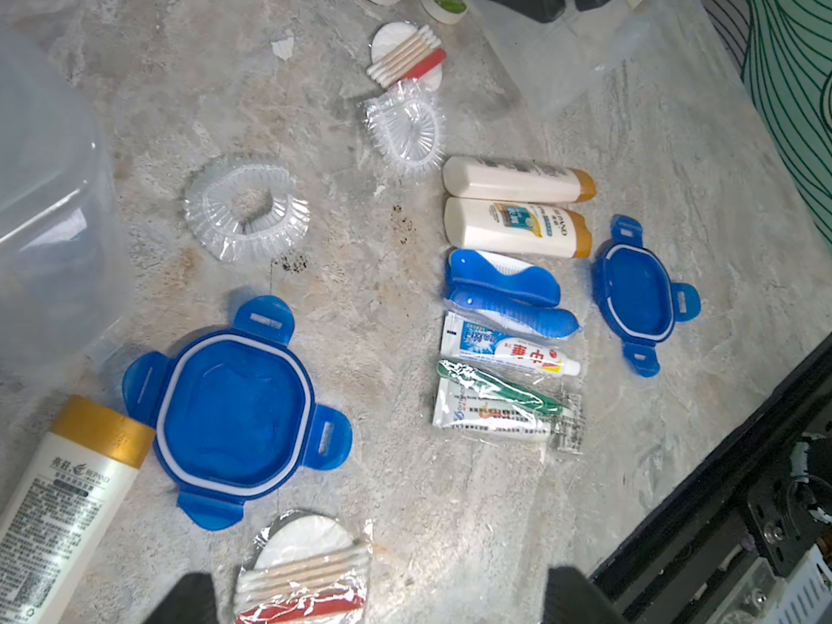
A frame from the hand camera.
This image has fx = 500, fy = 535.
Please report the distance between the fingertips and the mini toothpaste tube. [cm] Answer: ~28.0 cm
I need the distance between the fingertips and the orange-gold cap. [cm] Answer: ~18.1 cm
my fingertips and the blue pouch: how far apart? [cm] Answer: ~29.2 cm
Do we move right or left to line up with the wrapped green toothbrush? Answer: right
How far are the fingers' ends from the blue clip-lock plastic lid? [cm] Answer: ~19.0 cm
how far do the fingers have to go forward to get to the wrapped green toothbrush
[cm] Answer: ~21.7 cm
